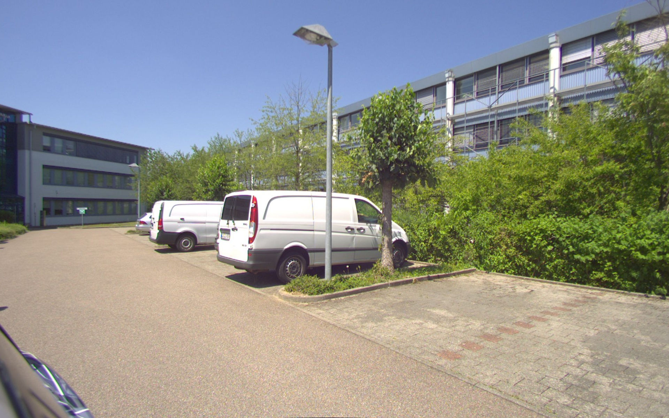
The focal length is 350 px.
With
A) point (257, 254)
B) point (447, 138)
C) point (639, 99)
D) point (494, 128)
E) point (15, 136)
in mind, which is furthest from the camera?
point (15, 136)

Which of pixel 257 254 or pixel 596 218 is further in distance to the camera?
pixel 596 218

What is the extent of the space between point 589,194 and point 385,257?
4502mm

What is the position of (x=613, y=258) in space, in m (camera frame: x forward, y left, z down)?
(6.46, -5.27, 0.92)

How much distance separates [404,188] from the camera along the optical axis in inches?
282

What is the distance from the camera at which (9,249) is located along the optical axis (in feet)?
48.9

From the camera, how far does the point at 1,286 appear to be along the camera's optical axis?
728 cm

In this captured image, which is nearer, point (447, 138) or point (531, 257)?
point (531, 257)

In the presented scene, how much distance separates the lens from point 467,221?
31.0 feet

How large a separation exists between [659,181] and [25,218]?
44788mm

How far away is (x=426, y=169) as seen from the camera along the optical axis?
24.3 feet

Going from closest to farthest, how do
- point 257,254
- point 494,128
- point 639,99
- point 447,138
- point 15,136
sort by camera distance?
point 257,254 → point 639,99 → point 447,138 → point 494,128 → point 15,136

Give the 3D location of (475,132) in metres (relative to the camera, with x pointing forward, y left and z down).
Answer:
(21.19, -8.90, -4.43)

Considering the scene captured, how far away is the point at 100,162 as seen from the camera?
4146 centimetres

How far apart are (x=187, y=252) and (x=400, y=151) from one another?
9232 millimetres

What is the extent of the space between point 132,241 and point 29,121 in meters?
25.9

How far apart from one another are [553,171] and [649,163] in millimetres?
1989

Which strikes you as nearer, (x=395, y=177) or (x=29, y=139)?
(x=395, y=177)

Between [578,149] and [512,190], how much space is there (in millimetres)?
1823

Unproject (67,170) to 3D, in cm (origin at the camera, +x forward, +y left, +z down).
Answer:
(3746, 2821, -393)

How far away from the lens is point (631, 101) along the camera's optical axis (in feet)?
23.2

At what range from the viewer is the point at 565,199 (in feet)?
24.5

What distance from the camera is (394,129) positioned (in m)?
6.61
